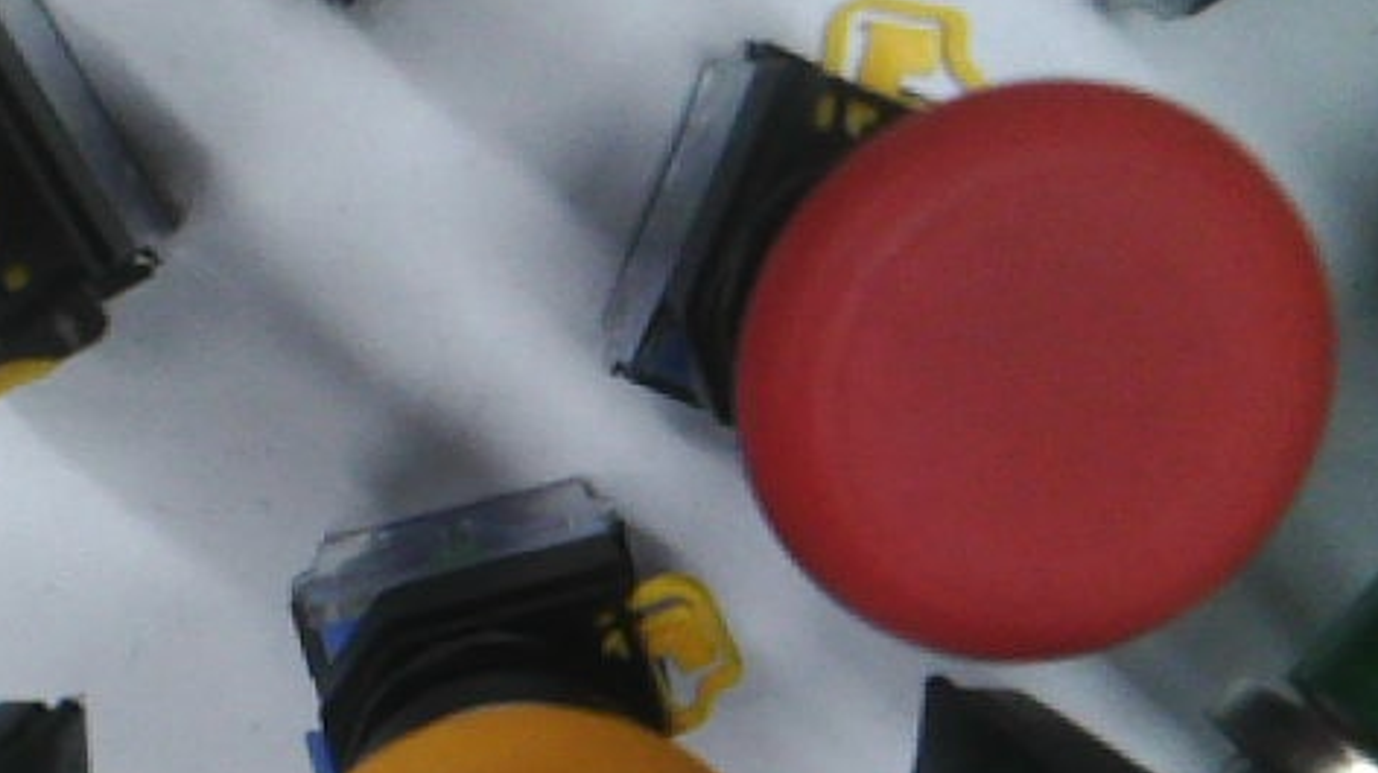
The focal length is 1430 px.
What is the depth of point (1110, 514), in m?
0.092
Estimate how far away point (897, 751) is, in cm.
17.9
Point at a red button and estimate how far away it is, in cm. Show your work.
Pixel: (1040, 333)
Edges: (823, 582), (1249, 157)
Size in pixels = √((1249 - 823)² + (582 - 157)²) = 602 px
Actual size ≈ 3.7 cm
Distance from the camera = focal length · actual size / size in pixels = 1430 · 3.7 / 602 = 8.8 cm
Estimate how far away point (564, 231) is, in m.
0.162
